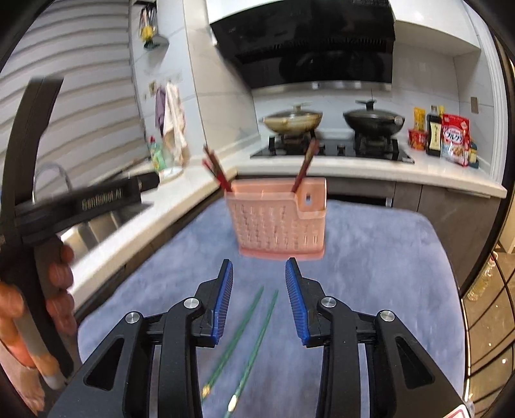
Does hugging the right side of the frame give less or more clearance from the stove at (358, 145) than hugging the left side?
Less.

For the stove at (358, 145) to come early in a sideways sweep across the picture, which side should the sweep start on, left or right?
Right.

